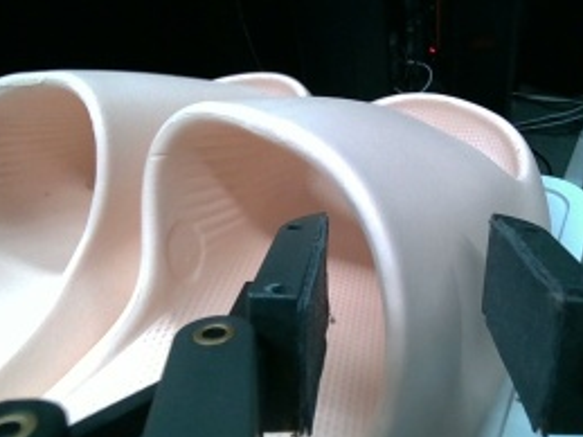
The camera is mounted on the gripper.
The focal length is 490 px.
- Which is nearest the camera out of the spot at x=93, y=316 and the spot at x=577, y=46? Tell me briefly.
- the spot at x=93, y=316
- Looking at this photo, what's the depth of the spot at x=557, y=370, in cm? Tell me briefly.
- 7 cm.
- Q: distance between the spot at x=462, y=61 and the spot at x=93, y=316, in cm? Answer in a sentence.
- The distance is about 184 cm.
